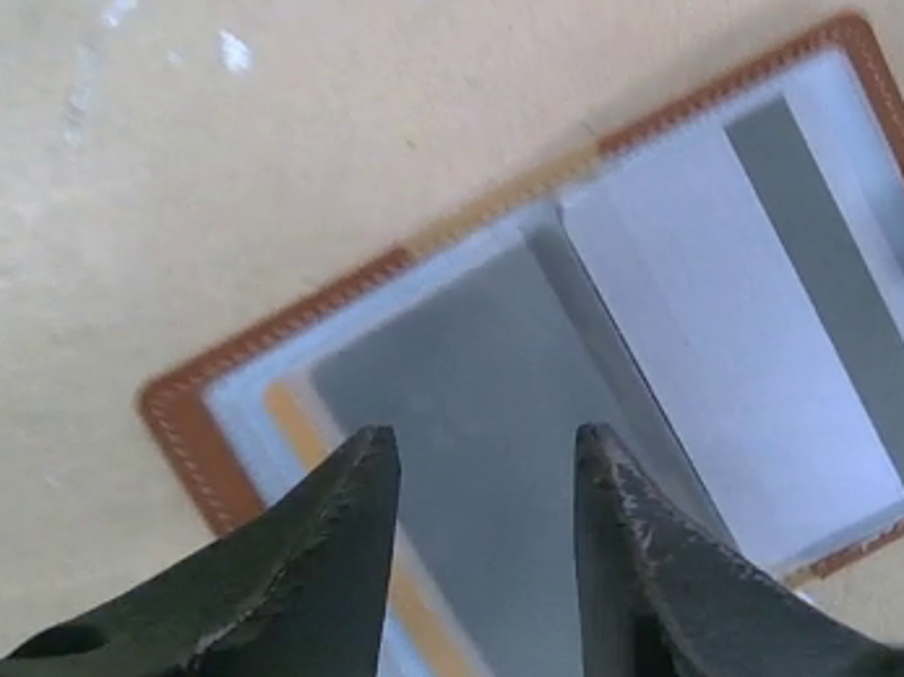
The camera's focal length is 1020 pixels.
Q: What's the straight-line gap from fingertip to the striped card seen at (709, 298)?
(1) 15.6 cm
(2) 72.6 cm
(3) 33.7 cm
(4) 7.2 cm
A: 4
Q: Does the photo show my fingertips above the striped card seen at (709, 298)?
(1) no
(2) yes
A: 1
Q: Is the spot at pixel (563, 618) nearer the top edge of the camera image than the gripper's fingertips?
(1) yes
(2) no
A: 2
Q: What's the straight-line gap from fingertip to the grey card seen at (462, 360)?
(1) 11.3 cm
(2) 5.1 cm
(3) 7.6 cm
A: 2
